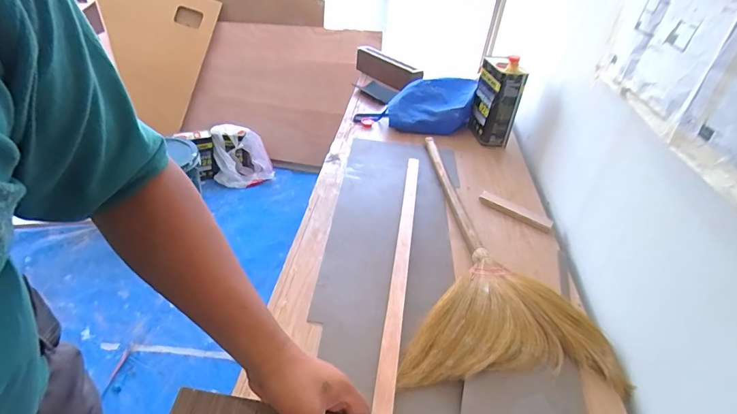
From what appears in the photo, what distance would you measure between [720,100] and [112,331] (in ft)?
5.462

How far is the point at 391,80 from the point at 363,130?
17.03 inches

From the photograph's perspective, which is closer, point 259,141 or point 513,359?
point 513,359

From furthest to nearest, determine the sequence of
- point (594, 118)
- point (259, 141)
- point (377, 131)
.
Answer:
1. point (259, 141)
2. point (377, 131)
3. point (594, 118)

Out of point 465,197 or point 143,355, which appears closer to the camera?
point 465,197

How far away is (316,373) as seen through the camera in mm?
379

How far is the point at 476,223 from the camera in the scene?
100.8 centimetres

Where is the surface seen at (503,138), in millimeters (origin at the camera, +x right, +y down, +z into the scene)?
(442, -224, 1295)

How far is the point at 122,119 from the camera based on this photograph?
307mm

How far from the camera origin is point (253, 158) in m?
2.093

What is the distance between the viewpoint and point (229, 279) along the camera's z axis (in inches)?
15.09

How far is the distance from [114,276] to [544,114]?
1.674m

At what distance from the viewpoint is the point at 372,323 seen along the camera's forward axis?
69.4 centimetres

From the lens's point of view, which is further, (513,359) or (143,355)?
(143,355)

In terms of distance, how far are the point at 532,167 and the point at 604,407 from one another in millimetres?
905

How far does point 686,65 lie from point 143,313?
164.4 cm

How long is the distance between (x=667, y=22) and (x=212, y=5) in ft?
7.825

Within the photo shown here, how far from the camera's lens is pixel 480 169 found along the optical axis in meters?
1.213

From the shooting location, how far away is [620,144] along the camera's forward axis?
1.017m

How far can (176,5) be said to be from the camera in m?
2.329

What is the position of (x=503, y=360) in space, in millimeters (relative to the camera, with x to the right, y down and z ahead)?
(220, 251, 647)

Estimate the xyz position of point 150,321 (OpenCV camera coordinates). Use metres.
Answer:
(-0.773, 0.407, 1.403)

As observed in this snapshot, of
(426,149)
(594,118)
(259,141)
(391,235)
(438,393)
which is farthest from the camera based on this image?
(259,141)
